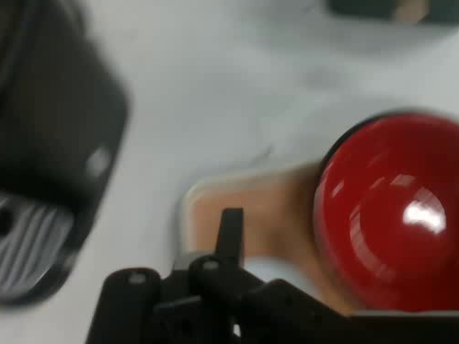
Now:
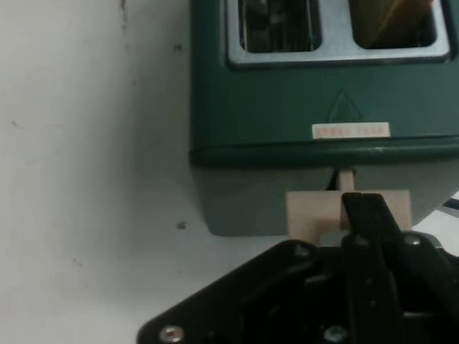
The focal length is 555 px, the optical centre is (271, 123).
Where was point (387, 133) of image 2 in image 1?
out of view
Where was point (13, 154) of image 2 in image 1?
out of view
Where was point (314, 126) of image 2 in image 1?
out of view
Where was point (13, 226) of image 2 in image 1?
out of view
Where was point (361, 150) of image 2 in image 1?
out of view
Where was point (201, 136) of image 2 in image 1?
out of view
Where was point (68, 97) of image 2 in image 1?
out of view
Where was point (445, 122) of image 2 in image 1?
out of view
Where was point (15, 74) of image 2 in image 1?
out of view
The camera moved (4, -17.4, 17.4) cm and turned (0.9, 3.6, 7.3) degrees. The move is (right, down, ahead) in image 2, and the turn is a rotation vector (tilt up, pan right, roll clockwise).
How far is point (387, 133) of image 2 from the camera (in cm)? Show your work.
In image 1: out of view, so can't triangulate
Depth by eye ≈ 22.1 cm
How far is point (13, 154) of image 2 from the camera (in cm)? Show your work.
In image 1: out of view, so can't triangulate
Depth by eye ≈ 38.0 cm
